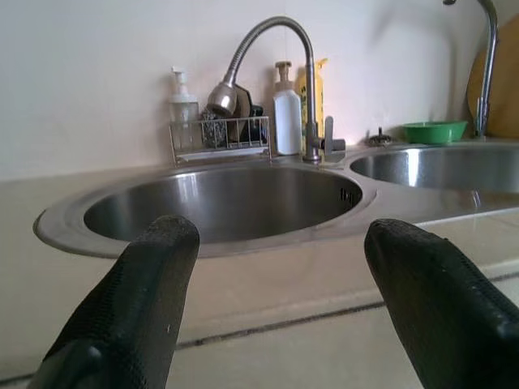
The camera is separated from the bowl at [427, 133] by 71 centimetres.
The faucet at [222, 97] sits 46 centimetres from the camera.
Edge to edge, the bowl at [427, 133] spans 4 centimetres.
